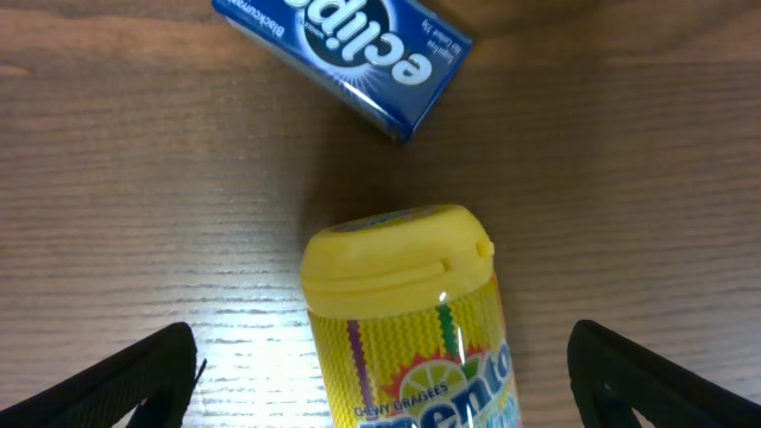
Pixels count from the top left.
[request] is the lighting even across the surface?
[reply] no, there's a bright glare toward the lower left while other parts look darker.
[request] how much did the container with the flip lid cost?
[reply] there's no way to tell its price from the photo.
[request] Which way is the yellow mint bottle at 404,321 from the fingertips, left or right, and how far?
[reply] Right 0.3 in.
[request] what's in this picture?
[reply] a yellow-lidded mentos container and a blue eclipse pack sit on a brown wood-look surface, with two dark gripper tips poking in at the bottom corners.
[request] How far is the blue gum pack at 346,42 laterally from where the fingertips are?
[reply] Left 0.4 in.
